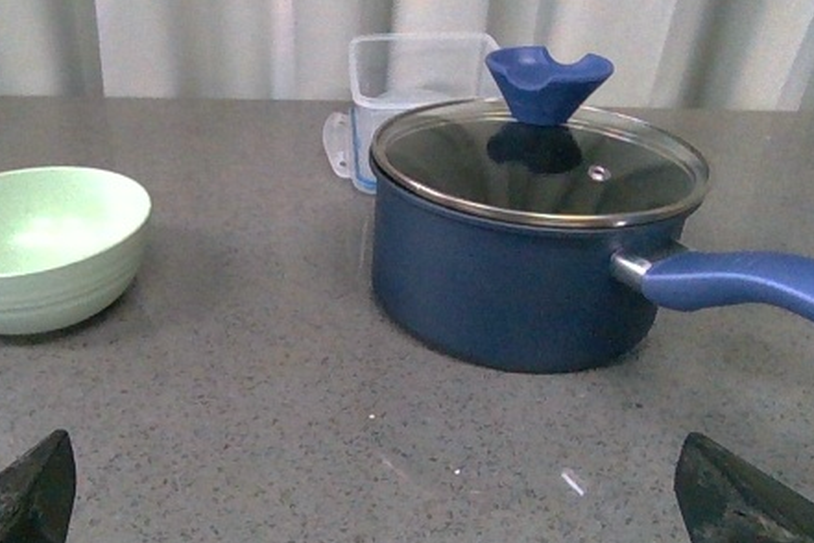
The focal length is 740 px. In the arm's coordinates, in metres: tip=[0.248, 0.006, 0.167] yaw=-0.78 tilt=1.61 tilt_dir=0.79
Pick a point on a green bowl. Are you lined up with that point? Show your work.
Green bowl: pixel (26, 250)
Where the gripper would land if lowered straight down: below the image
Offset right in the image ≈ -0.183 m
Offset up in the image ≈ 0.334 m
Image right, in the arm's axes = (cos(yaw), sin(yaw)) = (cos(-0.78), sin(-0.78)) = (0.711, -0.703)
Image up, in the arm's axes = (-sin(yaw), cos(yaw)) = (0.703, 0.711)
Move = offset right × image right + offset up × image up = -0.183 × (0.711, -0.703) + 0.334 × (0.703, 0.711) = (0.105, 0.366) m
Target = tip + move = (0.248, 0.006) + (0.105, 0.366) = (0.353, 0.372) m
Distance to move = √(0.105² + 0.366²) = 0.381 m
Lined up (within 0.02 m)? 0.381 ≥ 0.02, so no
